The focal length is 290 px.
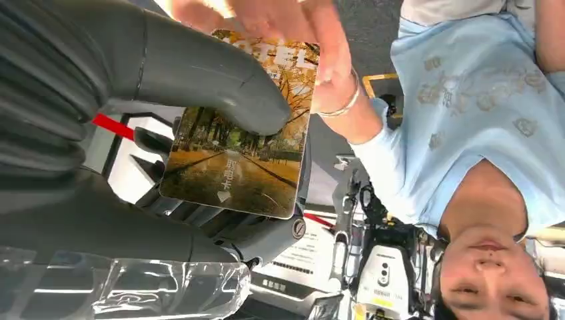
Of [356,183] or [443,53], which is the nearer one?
[443,53]

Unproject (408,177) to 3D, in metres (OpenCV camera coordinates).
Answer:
(0.277, 0.034, 0.633)

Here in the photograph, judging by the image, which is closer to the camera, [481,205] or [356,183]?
[481,205]

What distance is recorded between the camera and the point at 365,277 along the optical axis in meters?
1.64

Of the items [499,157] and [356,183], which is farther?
[356,183]

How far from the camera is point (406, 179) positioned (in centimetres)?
63.7

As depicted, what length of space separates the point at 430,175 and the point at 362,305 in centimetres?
127.4

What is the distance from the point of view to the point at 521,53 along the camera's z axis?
56.0 cm

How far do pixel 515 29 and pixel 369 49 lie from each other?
3.665ft

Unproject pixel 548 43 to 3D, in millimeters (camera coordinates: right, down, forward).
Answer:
(490, -219, 528)

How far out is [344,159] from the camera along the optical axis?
11.185ft

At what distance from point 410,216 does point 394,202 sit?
0.04 meters

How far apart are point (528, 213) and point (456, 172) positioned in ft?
0.46

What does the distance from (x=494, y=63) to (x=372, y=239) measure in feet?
4.51

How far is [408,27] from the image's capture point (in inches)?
26.98

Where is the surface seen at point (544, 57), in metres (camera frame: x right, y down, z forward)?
(0.499, -0.201, 0.545)

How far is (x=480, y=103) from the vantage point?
1.905 feet

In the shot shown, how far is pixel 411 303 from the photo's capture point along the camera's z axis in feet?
5.04

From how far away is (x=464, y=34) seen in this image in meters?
0.61

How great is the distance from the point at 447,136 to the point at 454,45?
0.668 feet

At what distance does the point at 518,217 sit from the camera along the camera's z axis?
1.719ft
